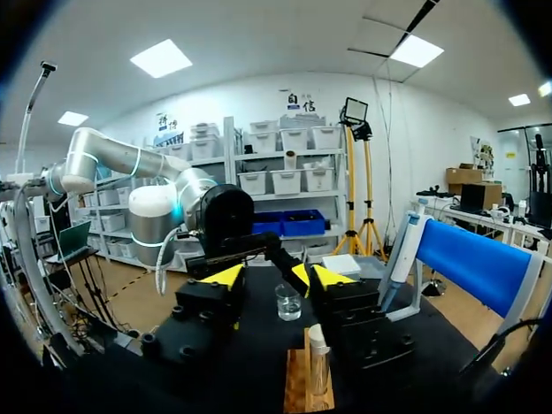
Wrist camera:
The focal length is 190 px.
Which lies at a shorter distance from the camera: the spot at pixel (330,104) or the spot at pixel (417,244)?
spot at pixel (417,244)
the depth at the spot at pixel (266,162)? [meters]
2.2
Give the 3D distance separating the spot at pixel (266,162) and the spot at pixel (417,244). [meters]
2.1
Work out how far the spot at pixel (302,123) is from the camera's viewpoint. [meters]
2.2
